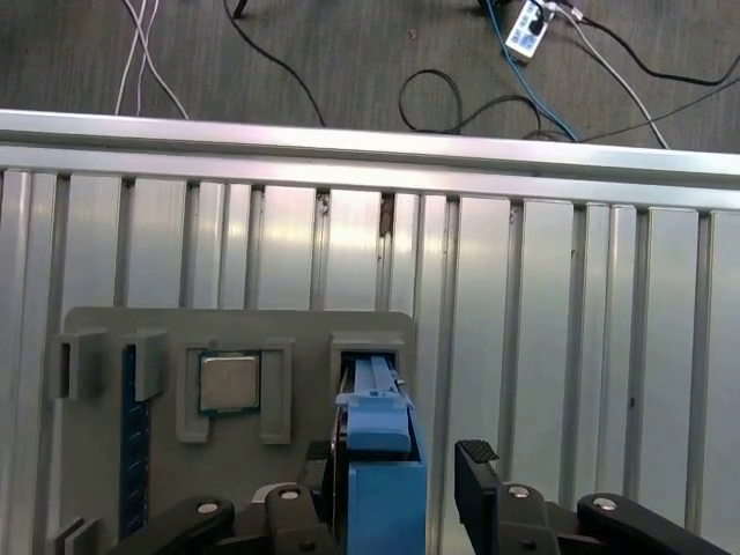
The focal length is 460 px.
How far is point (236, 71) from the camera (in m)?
1.131
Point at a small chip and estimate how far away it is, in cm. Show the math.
Position in the image: (229, 383)
Edge pixels: (200, 382), (258, 384)
Span in pixels = sqrt((258 - 200)^2 + (384 - 382)^2) = 58 px
Actual span: about 3.2 cm
Distance from the camera = focal length * actual span / span in pixels = 460 * 3.2 / 58 = 25.4 cm
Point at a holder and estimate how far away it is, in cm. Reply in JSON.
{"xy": [302, 330], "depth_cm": 26.9}
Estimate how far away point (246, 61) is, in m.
1.131
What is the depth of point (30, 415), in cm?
27.6
